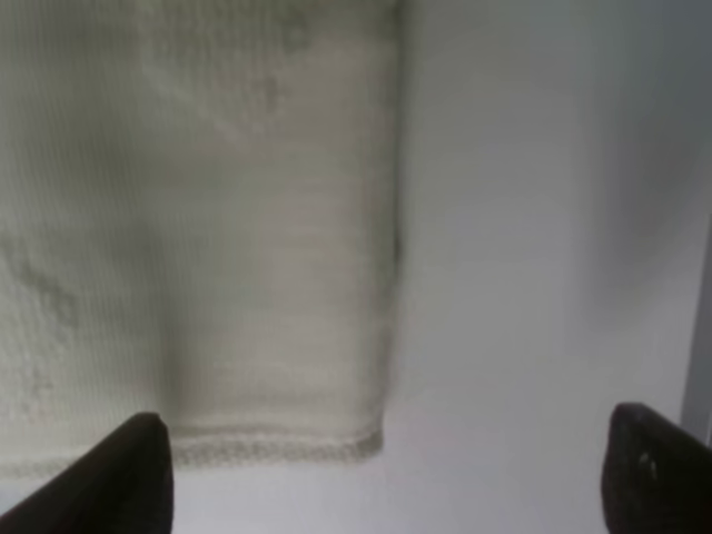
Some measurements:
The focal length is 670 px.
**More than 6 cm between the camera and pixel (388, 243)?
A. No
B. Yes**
B

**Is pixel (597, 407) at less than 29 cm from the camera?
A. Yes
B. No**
A

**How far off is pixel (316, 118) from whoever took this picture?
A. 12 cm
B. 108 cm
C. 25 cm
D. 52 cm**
A

